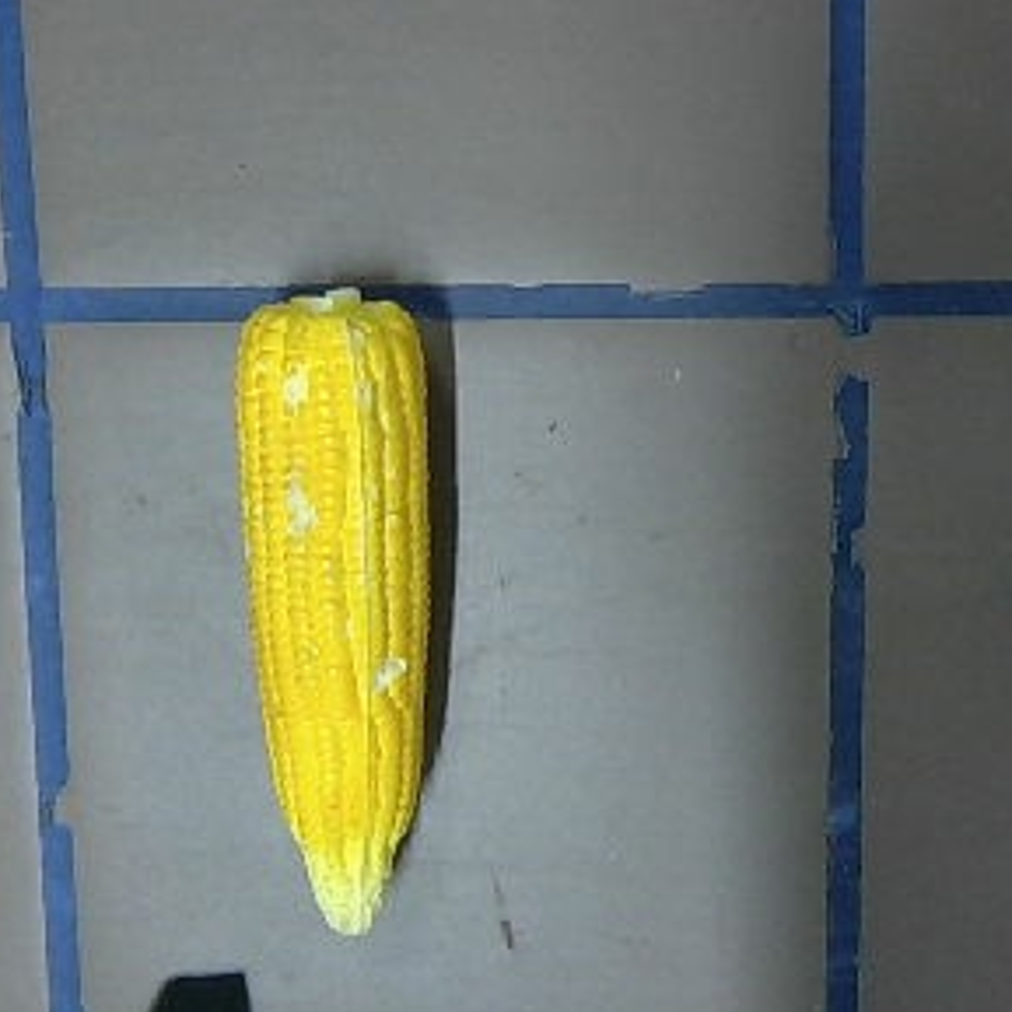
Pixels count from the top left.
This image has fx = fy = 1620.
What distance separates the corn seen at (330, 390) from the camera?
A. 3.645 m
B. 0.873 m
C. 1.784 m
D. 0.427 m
D.
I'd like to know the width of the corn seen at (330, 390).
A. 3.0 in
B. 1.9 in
B.
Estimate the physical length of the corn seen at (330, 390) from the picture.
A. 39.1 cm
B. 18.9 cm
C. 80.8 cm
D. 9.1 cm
B.
